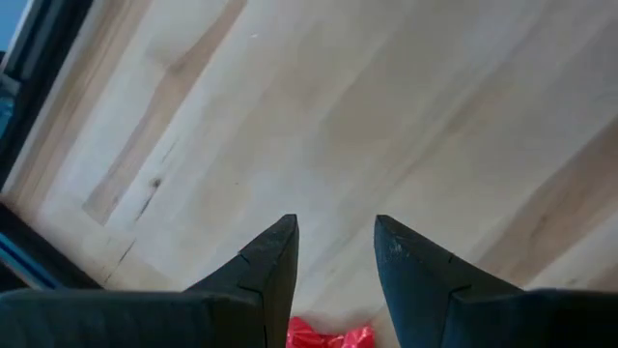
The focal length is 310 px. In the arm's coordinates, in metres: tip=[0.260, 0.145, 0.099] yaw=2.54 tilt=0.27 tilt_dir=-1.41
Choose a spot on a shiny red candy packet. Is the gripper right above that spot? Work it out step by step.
Shiny red candy packet: pixel (296, 328)
Spot straight below the gripper: (356, 179)
Gap right in the picture ≈ -0.044 m
Gap up in the picture ≈ -0.115 m
Picture right, in the arm's axes = (cos(yaw), sin(yaw)) = (cos(2.54), sin(2.54)) = (-0.824, 0.566)
Picture up, in the arm's axes = (-sin(yaw), cos(yaw)) = (-0.566, -0.824)
Move = gap right × picture right + gap up × picture up = -0.044 × (-0.824, 0.566) + (-0.115) × (-0.566, -0.824) = (0.101, 0.070) m
New position = tip + move = (0.260, 0.145) + (0.101, 0.070) = (0.361, 0.215) m
Length of the move = √(0.101² + 0.070²) = 0.123 m
Lined up (within 0.02 m)? 0.123 ≥ 0.02, so no
